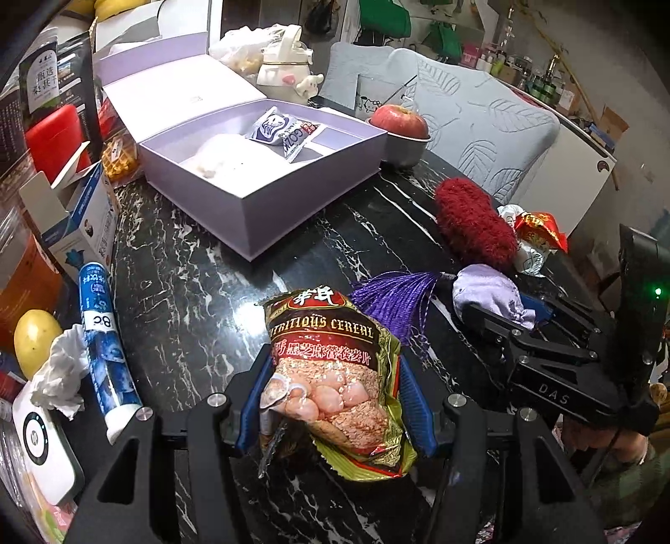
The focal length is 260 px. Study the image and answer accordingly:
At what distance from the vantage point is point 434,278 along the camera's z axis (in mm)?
197

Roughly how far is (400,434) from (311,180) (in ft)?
0.630

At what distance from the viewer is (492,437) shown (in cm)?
6.0

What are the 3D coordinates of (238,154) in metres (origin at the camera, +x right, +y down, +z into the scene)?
(-0.122, -0.166, 0.286)

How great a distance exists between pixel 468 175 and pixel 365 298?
1.433 ft

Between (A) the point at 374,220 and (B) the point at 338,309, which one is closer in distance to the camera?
(B) the point at 338,309

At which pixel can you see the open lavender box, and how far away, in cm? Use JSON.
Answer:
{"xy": [267, 209], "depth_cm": 17.8}

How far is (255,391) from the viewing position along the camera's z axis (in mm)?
80

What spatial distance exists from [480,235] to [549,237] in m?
0.082

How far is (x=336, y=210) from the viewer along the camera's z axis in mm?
246

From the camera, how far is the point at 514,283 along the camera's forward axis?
0.223 m

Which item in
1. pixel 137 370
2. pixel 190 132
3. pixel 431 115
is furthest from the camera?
pixel 431 115

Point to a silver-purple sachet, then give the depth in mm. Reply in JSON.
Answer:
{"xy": [285, 130], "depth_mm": 281}

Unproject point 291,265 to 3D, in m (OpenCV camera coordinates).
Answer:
(-0.032, -0.013, 0.197)

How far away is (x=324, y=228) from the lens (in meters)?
0.228

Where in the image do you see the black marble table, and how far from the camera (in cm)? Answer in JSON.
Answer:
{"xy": [189, 292], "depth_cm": 16.9}

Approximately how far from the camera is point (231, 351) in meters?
0.149

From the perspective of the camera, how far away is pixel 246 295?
17.6 centimetres

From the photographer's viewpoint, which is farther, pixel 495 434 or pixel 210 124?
pixel 210 124

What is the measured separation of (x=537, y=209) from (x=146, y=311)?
5.744ft
